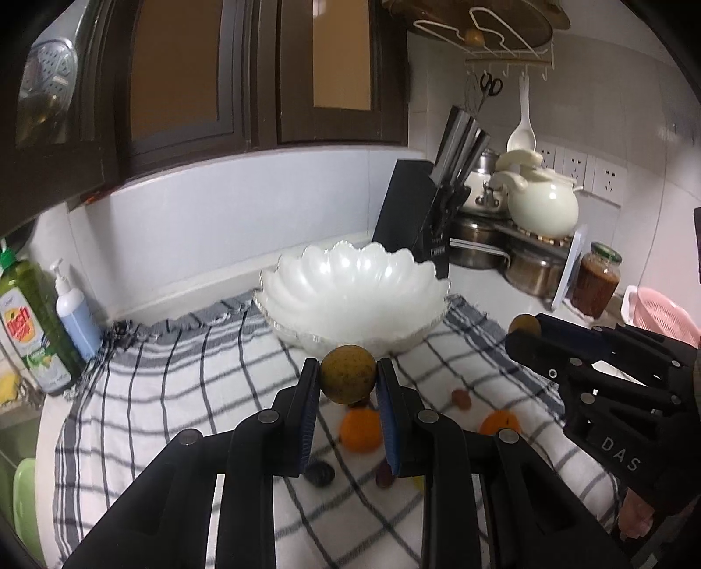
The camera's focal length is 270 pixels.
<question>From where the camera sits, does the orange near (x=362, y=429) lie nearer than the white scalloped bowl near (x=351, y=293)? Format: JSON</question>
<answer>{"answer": true}</answer>
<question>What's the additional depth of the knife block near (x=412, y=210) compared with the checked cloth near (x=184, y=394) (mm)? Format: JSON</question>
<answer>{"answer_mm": 162}</answer>
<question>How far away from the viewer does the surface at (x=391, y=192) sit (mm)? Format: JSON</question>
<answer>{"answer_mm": 479}</answer>
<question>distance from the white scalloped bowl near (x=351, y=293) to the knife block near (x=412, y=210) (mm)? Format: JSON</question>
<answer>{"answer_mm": 184}</answer>
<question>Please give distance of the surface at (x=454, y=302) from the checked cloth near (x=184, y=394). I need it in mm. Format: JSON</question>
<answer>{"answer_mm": 453}</answer>
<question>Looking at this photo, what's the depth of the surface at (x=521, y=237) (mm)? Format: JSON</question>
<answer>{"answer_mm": 431}</answer>
